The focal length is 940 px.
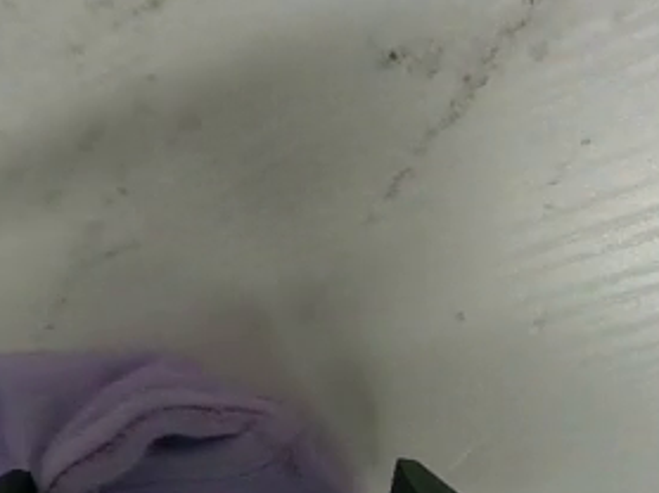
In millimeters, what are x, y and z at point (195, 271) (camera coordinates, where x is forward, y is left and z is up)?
(150, 22, -4)

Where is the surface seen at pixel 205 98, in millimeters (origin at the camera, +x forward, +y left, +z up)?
(141, 19, 22)

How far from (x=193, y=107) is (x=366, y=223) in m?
0.031

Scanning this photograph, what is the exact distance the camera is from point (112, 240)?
5.86 inches

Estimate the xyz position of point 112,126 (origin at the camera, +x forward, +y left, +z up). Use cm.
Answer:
(14.3, 3.3, 1.8)

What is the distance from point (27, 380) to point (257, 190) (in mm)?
51

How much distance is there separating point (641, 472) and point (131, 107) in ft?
0.333

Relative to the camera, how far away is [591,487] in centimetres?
15.8

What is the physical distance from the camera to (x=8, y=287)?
0.152 metres

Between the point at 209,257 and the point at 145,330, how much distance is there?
17mm

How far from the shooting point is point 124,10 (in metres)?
0.138

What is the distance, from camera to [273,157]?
144 millimetres

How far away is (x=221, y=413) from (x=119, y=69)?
5.5 centimetres

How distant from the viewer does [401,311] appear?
0.493ft

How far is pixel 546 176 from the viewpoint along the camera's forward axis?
142 mm

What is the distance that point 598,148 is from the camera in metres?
0.141

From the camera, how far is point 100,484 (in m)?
0.148

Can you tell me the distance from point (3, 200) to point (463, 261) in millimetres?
73
